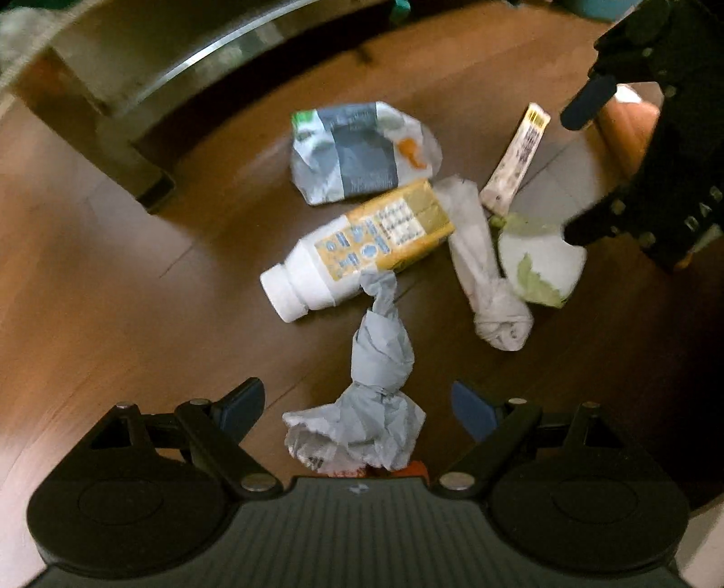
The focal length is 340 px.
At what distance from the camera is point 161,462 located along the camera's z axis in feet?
0.195

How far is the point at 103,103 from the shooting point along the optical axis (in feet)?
0.502

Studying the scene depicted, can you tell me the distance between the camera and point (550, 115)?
0.988ft

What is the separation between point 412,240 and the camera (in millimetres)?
224

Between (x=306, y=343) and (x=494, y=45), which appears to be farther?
(x=494, y=45)

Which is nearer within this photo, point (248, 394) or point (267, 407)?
point (248, 394)

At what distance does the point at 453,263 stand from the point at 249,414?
0.685ft

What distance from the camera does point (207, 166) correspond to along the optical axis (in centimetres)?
27.6

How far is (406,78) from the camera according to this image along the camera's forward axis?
0.971ft

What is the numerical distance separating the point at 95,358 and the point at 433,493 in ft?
1.074

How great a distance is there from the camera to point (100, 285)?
257 mm

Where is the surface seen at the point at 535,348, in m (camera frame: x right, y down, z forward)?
(0.153, 0.042, 0.265)

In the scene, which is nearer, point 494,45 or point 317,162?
point 317,162

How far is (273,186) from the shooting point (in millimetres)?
275

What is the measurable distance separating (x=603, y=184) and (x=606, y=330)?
165 millimetres

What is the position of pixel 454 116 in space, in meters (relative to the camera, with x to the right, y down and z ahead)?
(0.094, -0.183, 0.292)

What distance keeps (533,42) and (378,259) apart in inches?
16.50
